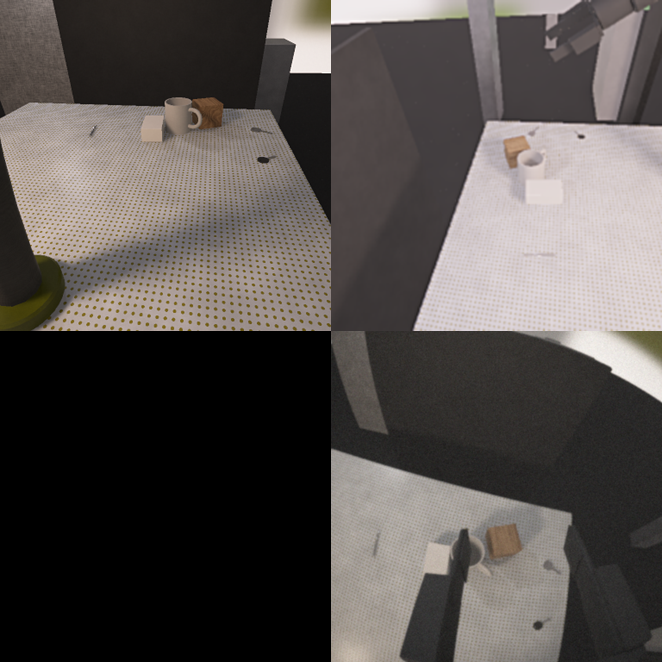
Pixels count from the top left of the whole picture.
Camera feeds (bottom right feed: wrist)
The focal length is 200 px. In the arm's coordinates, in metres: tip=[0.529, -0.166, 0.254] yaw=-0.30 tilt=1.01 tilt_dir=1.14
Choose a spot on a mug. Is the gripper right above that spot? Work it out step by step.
Mug: at (474, 555)
Where the gripper would land, going straight down: (478, 573)
Gap right in the picture ~ -0.009 m
Gap up in the picture ~ 0.043 m
Picture right, in the arm's axes = (cos(yaw), sin(yaw)) = (cos(-0.30), sin(-0.30)) = (0.955, -0.296)
Picture up, in the arm's axes = (-sin(yaw), cos(yaw)) = (0.296, 0.955)
Move = gap right * picture right + gap up * picture up = -0.009 * (0.955, -0.296) + 0.043 * (0.296, 0.955) = (0.004, 0.044) m
New position = tip + move = (0.529, -0.166) + (0.004, 0.044) = (0.533, -0.122) m
Distance to move = sqrt(0.004**2 + 0.044**2) = 0.044 m
Lined up (within 0.02 m)? 0.044 >= 0.02, so no
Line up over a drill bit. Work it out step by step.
Drill bit: at (375, 544)
Where the gripper would land, going straight down: (478, 573)
Gap right in the picture ~ -0.253 m
Gap up in the picture ~ 0.038 m
Picture right, in the arm's axes = (cos(yaw), sin(yaw)) = (cos(-0.30), sin(-0.30)) = (0.955, -0.296)
Picture up, in the arm's axes = (-sin(yaw), cos(yaw)) = (0.296, 0.955)
Move = gap right * picture right + gap up * picture up = -0.253 * (0.955, -0.296) + 0.038 * (0.296, 0.955) = (-0.230, 0.111) m
New position = tip + move = (0.529, -0.166) + (-0.230, 0.111) = (0.299, -0.055) m
Distance to move = sqrt((-0.230)**2 + 0.111**2) = 0.255 m
Already lined up (within 0.02 m)? 0.255 >= 0.02, so no
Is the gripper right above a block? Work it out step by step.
Block: at (503, 541)
Where the gripper would land, going straight down: (478, 573)
Gap right in the picture ~ 0.047 m
Gap up in the picture ~ 0.067 m
Picture right, in the arm's axes = (cos(yaw), sin(yaw)) = (cos(-0.30), sin(-0.30)) = (0.955, -0.296)
Picture up, in the arm's axes = (-sin(yaw), cos(yaw)) = (0.296, 0.955)
Move = gap right * picture right + gap up * picture up = 0.047 * (0.955, -0.296) + 0.067 * (0.296, 0.955) = (0.065, 0.050) m
New position = tip + move = (0.529, -0.166) + (0.065, 0.050) = (0.594, -0.116) m
Distance to move = sqrt(0.065**2 + 0.050**2) = 0.082 m
Lined up (within 0.02 m)? 0.082 >= 0.02, so no
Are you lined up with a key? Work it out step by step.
Key: at (549, 566)
Where the gripper would land, going straight down: (478, 573)
Gap right in the picture ~ 0.176 m
Gap up in the picture ~ 0.016 m
Picture right, in the arm's axes = (cos(yaw), sin(yaw)) = (cos(-0.30), sin(-0.30)) = (0.955, -0.296)
Picture up, in the arm's axes = (-sin(yaw), cos(yaw)) = (0.296, 0.955)
Move = gap right * picture right + gap up * picture up = 0.176 * (0.955, -0.296) + 0.016 * (0.296, 0.955) = (0.173, -0.037) m
New position = tip + move = (0.529, -0.166) + (0.173, -0.037) = (0.702, -0.203) m
Distance to move = sqrt(0.173**2 + (-0.037)**2) = 0.177 m
Lined up (within 0.02 m)? 0.177 >= 0.02, so no
